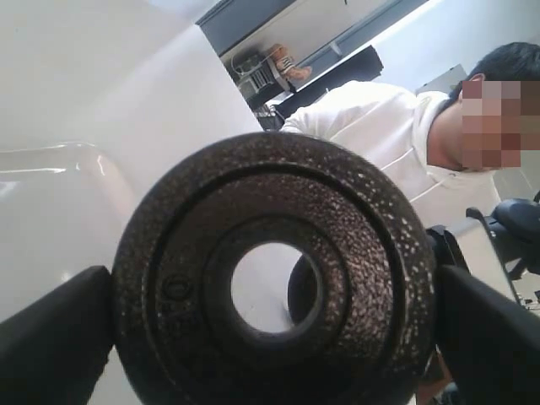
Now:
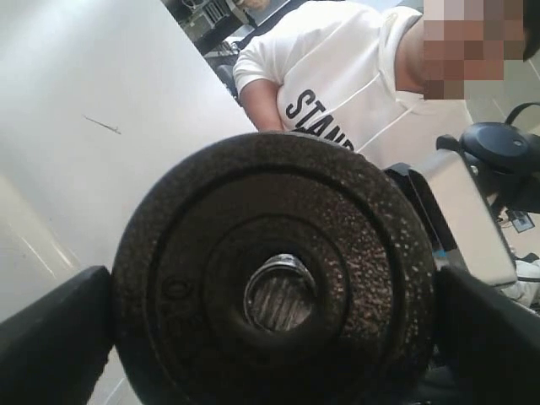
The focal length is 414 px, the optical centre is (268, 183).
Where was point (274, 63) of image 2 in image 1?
[316, 132]
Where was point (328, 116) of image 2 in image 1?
hidden
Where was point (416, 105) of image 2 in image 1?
[446, 179]
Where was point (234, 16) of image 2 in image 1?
[277, 84]
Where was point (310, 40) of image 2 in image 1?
[350, 114]
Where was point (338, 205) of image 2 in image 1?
moved
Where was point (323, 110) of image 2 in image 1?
hidden
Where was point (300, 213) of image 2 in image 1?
moved
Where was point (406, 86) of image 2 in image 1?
[437, 161]
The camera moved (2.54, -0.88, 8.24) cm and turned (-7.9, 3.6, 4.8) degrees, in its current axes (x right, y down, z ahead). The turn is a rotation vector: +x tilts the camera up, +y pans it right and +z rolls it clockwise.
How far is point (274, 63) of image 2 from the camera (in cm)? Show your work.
In image 1: (316, 132)
Lens distortion: small
With the camera's turn undone = (316, 132) rotated by (7.9, -3.6, -4.8) degrees = (284, 70)
Shift in x = 284 - 274 = 10 px
Pixels from centre = 284 - 268 = 16 px
Depth = (focal length × move right - pixels from centre × move ahead) / shift = (414 × 2.54 - 16 × 8.24) / 10 = (1051.56 - 131.84) / 10 = 919.72 / 10 = 92.0 cm
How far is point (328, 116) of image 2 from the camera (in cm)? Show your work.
In image 1: hidden, so can't triangulate
Depth ≈ 80.2 cm
